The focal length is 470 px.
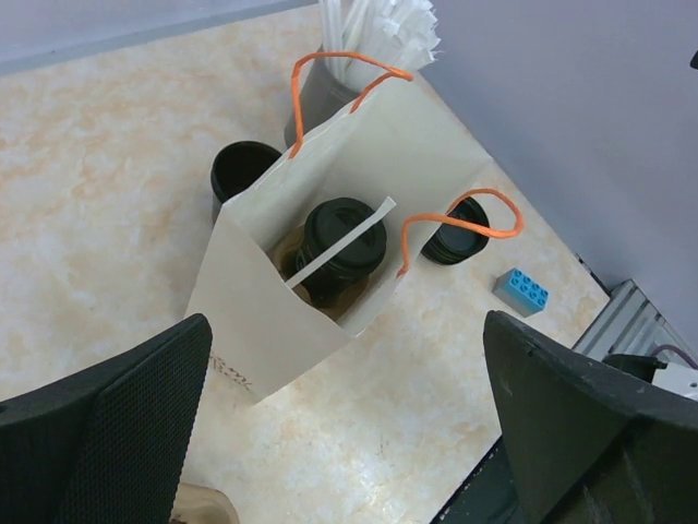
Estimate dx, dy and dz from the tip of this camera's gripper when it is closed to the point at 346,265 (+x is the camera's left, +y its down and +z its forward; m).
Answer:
(0.002, -0.016, 0.326)

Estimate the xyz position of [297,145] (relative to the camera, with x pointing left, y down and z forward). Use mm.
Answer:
(35, -78, 316)

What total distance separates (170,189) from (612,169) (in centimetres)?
66.2

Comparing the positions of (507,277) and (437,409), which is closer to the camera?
(437,409)

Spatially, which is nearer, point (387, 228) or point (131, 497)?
point (131, 497)

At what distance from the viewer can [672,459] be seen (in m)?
0.06

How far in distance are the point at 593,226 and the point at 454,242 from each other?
0.34 meters

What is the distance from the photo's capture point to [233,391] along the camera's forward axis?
499 millimetres

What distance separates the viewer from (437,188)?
1.437 ft

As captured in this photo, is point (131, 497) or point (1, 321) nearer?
point (131, 497)

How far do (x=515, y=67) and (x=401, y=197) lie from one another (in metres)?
0.46

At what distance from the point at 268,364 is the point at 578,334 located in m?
0.54

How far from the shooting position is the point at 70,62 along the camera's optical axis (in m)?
0.59

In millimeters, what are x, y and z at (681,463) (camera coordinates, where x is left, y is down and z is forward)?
(-44, 26, 61)

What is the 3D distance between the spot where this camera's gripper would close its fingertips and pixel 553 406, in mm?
68

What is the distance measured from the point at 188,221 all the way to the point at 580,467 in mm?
535

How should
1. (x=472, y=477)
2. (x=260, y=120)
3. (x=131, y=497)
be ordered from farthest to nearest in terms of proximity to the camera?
(x=260, y=120) → (x=472, y=477) → (x=131, y=497)

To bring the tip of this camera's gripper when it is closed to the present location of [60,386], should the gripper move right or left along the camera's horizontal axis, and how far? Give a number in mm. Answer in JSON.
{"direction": "left", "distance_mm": 54}

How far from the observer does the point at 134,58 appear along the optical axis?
2.062 ft

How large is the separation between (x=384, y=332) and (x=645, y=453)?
20.92 inches

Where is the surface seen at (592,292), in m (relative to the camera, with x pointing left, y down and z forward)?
(-0.400, 0.049, 0.773)

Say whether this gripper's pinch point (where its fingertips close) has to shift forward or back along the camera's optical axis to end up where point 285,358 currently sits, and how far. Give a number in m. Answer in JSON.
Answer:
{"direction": "forward", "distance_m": 0.206}

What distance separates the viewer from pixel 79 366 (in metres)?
0.45

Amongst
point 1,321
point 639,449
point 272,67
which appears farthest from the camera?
point 272,67

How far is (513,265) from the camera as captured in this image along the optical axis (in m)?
0.73

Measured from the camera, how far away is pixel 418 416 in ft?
1.86

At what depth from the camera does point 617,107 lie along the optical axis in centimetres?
69.7
